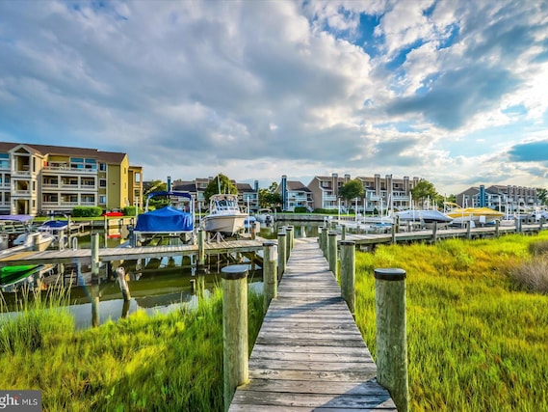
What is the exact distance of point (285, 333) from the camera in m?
3.84

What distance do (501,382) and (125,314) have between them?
335 inches

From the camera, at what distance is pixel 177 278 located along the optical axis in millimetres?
11681

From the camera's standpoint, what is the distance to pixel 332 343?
139 inches

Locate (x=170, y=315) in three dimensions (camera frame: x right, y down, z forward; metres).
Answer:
(-2.28, 2.43, 6.15)

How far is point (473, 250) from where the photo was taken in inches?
503

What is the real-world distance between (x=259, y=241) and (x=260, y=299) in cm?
716

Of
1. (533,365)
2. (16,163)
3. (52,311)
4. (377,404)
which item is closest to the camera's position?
(377,404)

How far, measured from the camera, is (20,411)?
3214mm

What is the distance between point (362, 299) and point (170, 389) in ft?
13.9

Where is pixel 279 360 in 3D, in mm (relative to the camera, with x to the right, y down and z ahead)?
(74, 1777, 3128)

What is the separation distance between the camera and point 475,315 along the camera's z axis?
532 cm

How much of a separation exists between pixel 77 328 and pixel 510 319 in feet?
30.4

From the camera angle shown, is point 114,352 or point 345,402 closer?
point 345,402

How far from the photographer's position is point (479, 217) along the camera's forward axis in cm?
2531

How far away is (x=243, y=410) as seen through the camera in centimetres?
233

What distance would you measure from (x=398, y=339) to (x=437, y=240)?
54.5ft

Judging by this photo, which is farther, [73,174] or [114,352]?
[73,174]

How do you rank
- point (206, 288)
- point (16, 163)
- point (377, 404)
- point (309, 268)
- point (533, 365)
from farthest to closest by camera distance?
point (16, 163), point (206, 288), point (309, 268), point (533, 365), point (377, 404)

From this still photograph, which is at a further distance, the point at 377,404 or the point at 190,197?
the point at 190,197

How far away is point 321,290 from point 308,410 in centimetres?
350

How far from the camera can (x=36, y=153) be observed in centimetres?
3419

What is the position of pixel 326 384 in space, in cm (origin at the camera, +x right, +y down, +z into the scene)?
(53, 177, 268)
